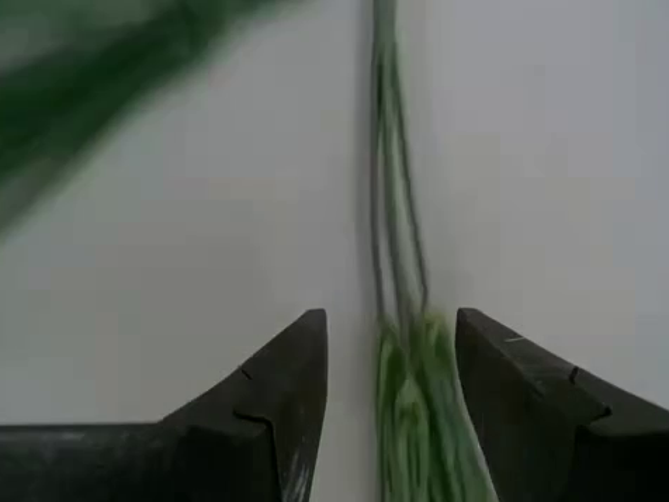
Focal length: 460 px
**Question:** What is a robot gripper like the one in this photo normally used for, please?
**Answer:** Grasping and holding objects

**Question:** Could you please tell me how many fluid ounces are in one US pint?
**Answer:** There are 16 US fluid ounces in one US pint.

**Question:** What is the direct line distance between pixel (219, 179) and the thin green stem at pixel (395, 236) in m? Reply in plain English.
**Answer:** approx 0.055 m

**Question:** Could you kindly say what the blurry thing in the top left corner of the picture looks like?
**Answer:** A blurry green, leafy or stringy bundle

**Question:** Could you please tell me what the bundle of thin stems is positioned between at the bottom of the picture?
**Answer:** The bundle of stems is between the two dark gripper jaws.

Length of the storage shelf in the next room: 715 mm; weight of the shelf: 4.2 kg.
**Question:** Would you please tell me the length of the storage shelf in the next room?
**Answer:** The storage shelf in the next room is 715 mm long.

